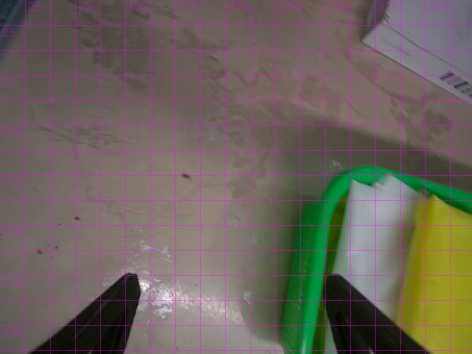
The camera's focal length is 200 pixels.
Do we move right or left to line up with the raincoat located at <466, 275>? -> Relative to the gripper, the raincoat located at <466, 275> is on the right.
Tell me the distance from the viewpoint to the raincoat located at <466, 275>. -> The depth of the raincoat located at <466, 275> is 173 millimeters.
